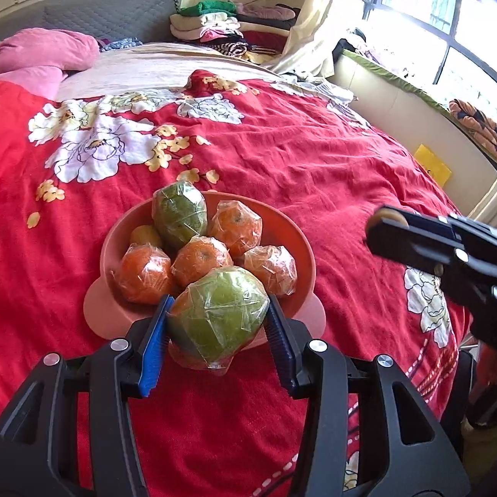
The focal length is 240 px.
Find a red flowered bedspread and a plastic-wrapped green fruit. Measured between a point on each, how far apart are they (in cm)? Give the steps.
Red flowered bedspread: pixel (21, 182), depth ≈ 20.0 cm
Plastic-wrapped green fruit: pixel (178, 206), depth ≈ 16.2 cm
Gap across the image ≈ 21.0 cm
Depth gap = 20.0 - 16.2 = 3.8 cm
Total distance = √(gap across the image² + depth gap²) = √(21.0² + 3.8²) = 21.3 cm
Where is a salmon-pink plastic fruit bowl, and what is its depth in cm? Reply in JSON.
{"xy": [110, 316], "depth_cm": 13.2}
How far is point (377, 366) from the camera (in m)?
0.060
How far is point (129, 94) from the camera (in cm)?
37.7
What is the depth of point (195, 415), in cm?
11.5
